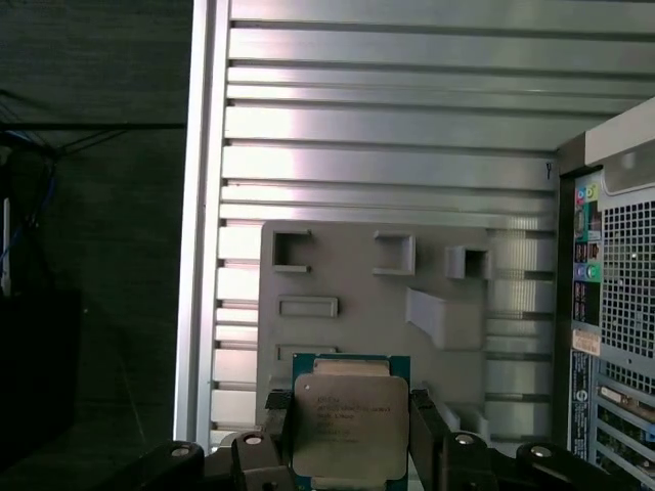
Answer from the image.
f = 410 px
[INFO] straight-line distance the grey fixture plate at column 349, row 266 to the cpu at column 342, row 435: 247 mm
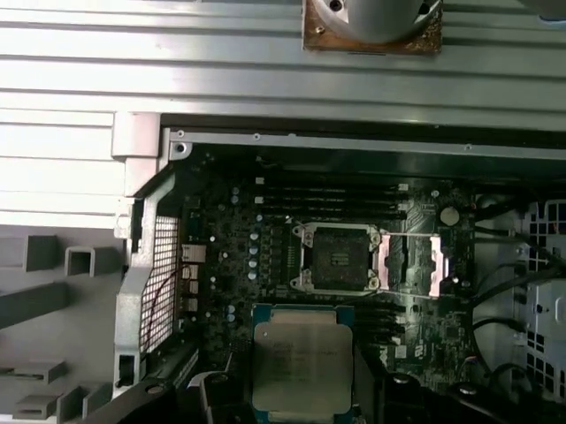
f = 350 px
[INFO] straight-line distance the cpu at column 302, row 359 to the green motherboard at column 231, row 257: 233 mm
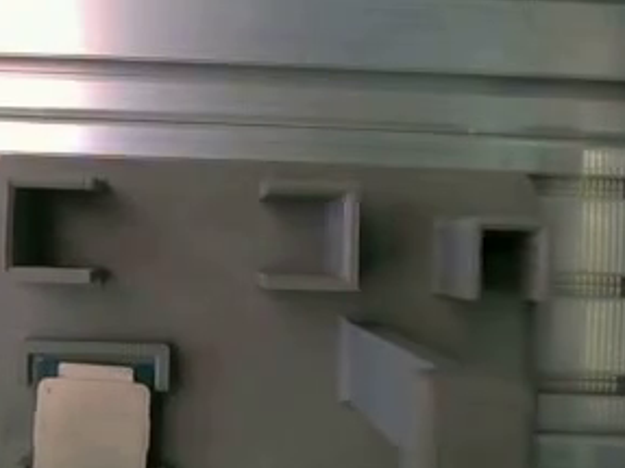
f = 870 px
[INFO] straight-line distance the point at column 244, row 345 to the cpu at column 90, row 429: 68 mm
